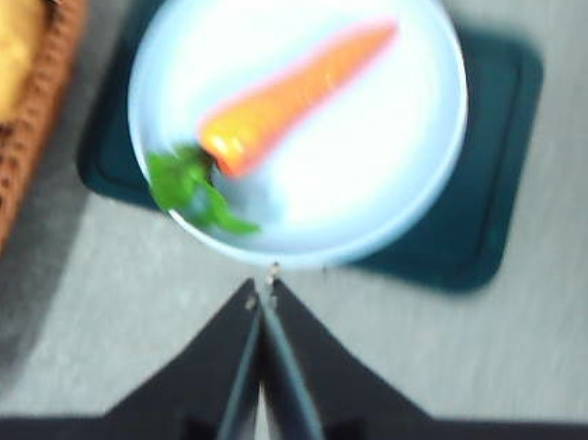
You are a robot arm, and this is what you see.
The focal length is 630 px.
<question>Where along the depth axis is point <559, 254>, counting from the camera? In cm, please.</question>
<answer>37.1 centimeters.</answer>
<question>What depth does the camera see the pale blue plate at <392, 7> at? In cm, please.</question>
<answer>38.7 centimeters.</answer>
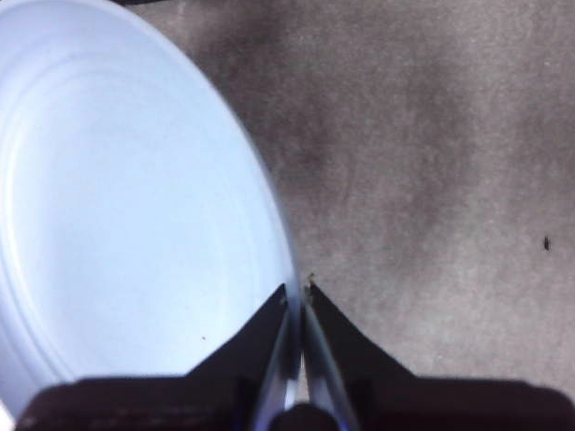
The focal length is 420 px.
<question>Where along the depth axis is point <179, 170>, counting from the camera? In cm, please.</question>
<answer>16.1 centimeters.</answer>
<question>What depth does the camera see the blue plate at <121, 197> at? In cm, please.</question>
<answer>17.6 centimeters.</answer>
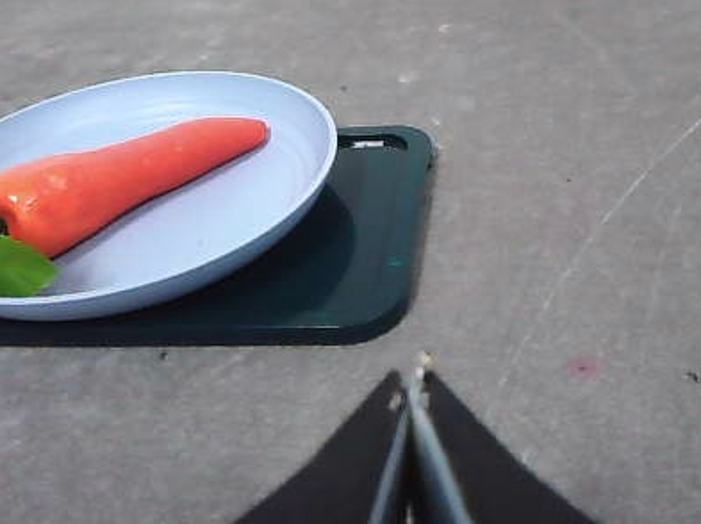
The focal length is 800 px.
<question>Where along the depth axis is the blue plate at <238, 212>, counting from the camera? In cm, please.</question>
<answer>38.1 centimeters.</answer>
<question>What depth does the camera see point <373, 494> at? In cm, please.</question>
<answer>8.9 centimeters.</answer>
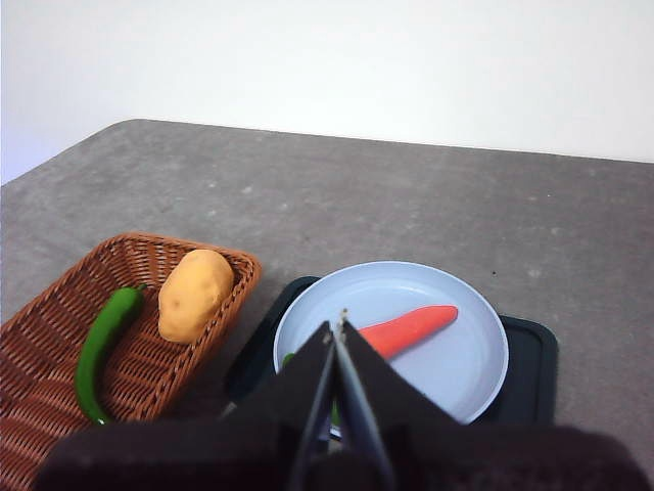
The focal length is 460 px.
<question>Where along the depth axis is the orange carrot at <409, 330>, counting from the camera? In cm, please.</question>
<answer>40.7 centimeters.</answer>
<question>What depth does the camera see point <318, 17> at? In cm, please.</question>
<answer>71.1 centimeters.</answer>
